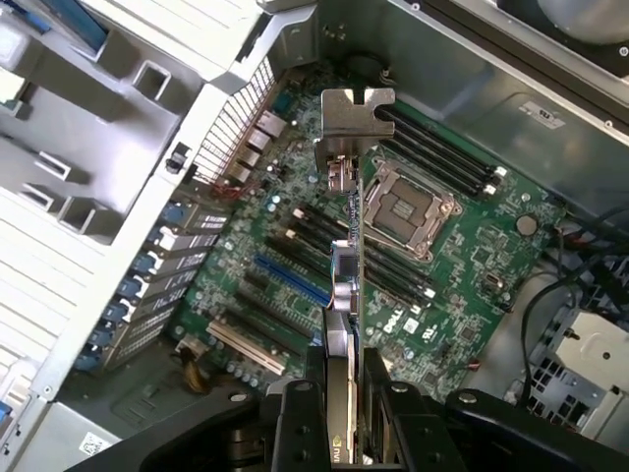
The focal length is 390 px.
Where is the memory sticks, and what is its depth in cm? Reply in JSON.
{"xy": [442, 158], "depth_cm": 38.1}
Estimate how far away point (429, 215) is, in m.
0.379
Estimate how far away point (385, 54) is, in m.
0.322
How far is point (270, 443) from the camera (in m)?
0.105
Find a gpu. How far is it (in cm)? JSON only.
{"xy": [350, 286], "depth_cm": 16.3}
